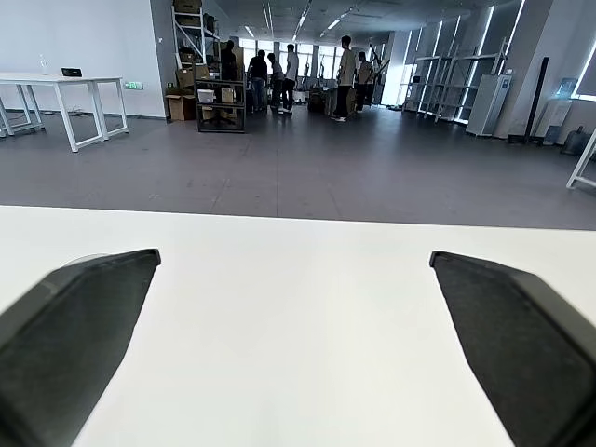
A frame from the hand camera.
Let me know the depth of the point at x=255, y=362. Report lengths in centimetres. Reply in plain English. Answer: Approximately 21.3 cm.
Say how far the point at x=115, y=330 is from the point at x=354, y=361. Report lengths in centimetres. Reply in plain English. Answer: Just about 18.6 cm.
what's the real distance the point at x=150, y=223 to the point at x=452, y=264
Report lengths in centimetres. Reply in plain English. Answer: approx 38.5 cm
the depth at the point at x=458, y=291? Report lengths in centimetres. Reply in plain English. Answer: 8.5 cm, roughly.
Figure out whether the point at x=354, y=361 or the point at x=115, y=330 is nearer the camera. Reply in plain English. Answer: The point at x=115, y=330 is nearer.
